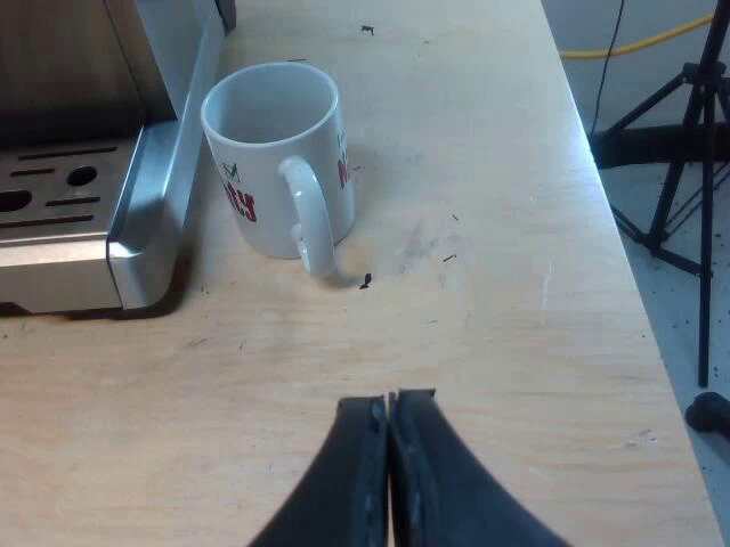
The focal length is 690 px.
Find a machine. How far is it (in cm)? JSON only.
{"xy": [147, 217], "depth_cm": 41.8}
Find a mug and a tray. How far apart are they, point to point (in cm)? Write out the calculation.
Mug: pixel (275, 160), depth ~ 39.1 cm
Tray: pixel (46, 205), depth ~ 42.7 cm
Difference in the image plane ~ 14.6 cm
Depth difference = 42.7 - 39.1 = 3.6 cm
Distance = sqrt(difference in the image plane**2 + depth difference**2) = sqrt(14.6**2 + 3.6**2) = 15.0 cm
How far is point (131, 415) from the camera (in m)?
0.391
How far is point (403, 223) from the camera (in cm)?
47.1
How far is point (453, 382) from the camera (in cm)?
38.7
